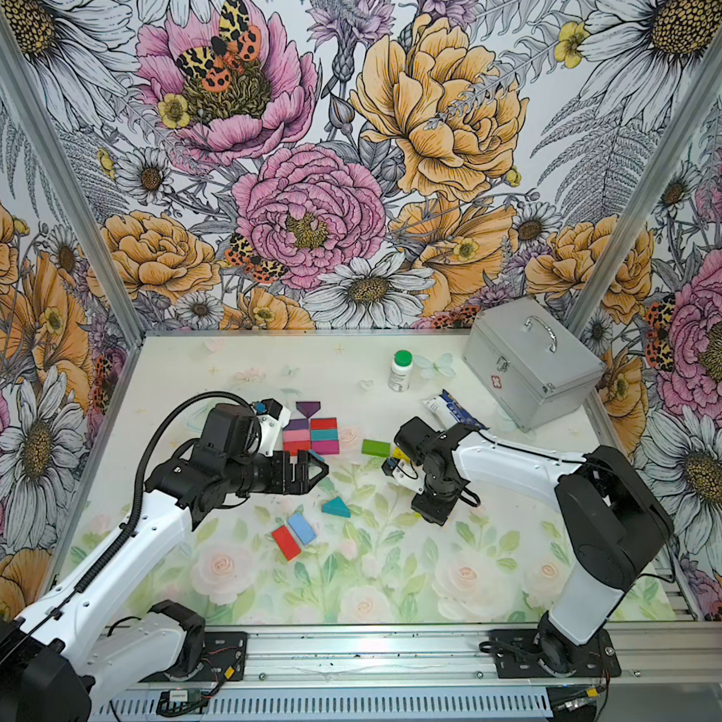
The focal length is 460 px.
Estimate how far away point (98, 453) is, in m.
1.06
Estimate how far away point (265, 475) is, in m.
0.69
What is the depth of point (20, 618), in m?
0.42
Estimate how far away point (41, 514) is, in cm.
88.0
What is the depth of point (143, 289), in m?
1.17
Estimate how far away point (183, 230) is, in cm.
104.2
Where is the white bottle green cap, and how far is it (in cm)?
(398, 378), 107.7 cm
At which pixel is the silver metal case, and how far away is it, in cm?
(511, 349), 99.2 cm
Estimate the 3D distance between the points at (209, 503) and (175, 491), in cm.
4.4
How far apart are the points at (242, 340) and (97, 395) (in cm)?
37.7
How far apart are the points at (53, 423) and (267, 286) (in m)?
0.56
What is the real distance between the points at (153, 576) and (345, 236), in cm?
80.5
